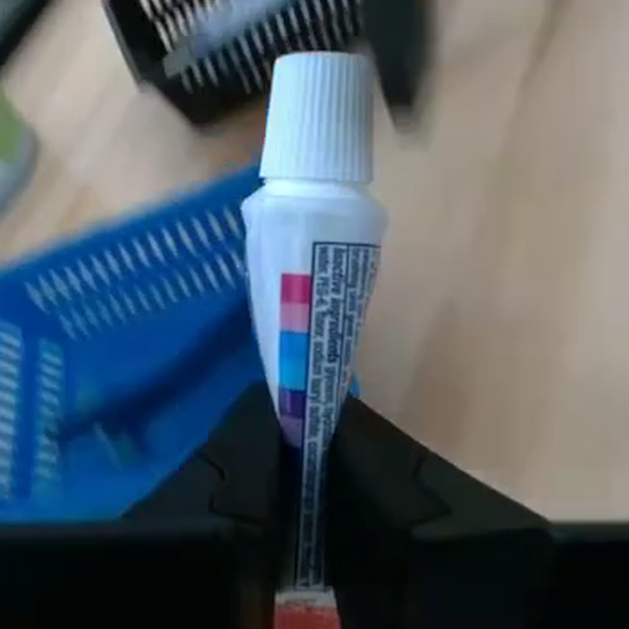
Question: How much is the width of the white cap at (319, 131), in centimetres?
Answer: 1.5 cm

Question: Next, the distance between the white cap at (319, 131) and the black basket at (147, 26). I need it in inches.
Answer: 13.0 in

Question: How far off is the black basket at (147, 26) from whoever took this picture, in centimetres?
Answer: 36.7 cm

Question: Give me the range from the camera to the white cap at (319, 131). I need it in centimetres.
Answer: 8.4 cm

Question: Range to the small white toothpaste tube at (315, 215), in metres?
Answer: 0.083 m

